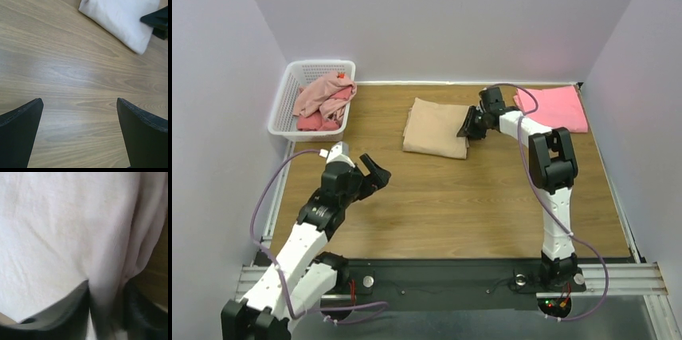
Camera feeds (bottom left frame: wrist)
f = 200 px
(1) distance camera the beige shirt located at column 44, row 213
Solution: 16.5 cm
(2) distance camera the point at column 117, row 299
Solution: 12.8 cm
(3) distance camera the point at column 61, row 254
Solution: 16.6 cm
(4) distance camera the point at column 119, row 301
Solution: 13.0 cm
